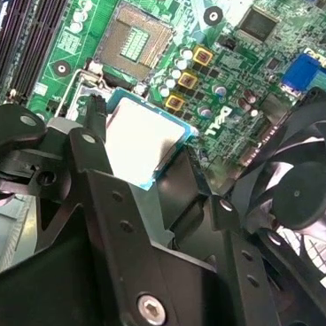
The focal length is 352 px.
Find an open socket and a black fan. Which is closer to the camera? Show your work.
Open socket: pixel (138, 40), depth ≈ 23.2 cm
Black fan: pixel (325, 185), depth ≈ 16.8 cm
Depths: 16.8 < 23.2
Answer: black fan
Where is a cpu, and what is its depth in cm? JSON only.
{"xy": [144, 139], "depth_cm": 14.9}
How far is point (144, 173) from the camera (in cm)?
15.8
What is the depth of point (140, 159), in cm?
15.4
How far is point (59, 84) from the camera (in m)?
0.25
